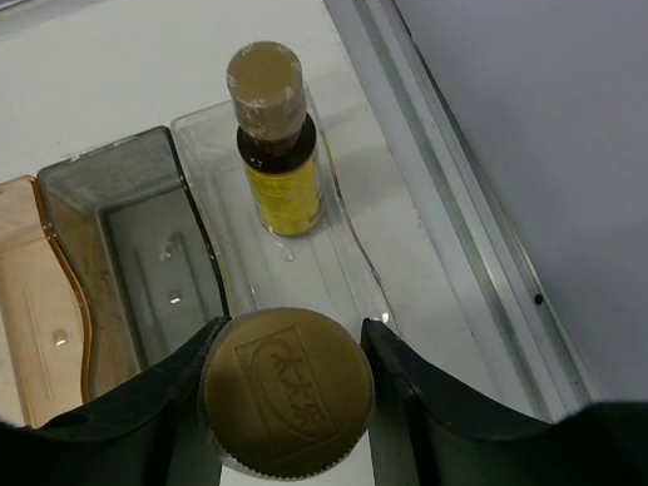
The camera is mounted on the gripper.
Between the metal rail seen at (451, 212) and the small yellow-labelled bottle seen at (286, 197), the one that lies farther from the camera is the metal rail.
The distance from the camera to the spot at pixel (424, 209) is 13.3 inches.
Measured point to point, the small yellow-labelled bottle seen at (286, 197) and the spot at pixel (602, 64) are 6.1 inches apart.
